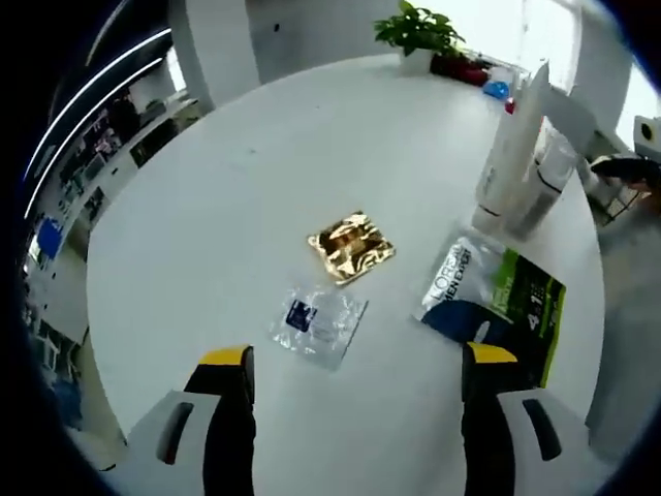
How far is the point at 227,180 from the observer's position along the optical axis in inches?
11.21

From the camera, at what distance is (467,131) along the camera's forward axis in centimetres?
33.1

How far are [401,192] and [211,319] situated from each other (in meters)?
0.242

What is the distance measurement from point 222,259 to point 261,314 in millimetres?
84

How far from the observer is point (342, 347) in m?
0.156

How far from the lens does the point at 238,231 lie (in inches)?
8.85

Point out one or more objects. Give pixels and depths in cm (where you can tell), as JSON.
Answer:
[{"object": "round white table", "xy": [226, 177], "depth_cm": 29.1}, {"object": "potted plant", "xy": [419, 29]}, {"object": "green-and-black sachet", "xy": [497, 300], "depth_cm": 15.9}]

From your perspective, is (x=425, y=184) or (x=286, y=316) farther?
(x=425, y=184)

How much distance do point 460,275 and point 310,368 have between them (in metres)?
0.147

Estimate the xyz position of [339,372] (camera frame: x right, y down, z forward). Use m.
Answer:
(-0.009, 0.087, 0.146)

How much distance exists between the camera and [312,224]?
0.726 ft

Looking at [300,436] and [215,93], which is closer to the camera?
[300,436]

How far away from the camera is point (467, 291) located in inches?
6.57

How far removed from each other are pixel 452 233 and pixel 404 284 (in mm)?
79

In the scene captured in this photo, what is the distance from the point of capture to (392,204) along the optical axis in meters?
0.230

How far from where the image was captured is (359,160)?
278mm

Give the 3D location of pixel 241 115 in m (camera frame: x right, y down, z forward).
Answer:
(-0.313, -0.394, 0.468)

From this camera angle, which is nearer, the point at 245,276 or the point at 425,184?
the point at 245,276
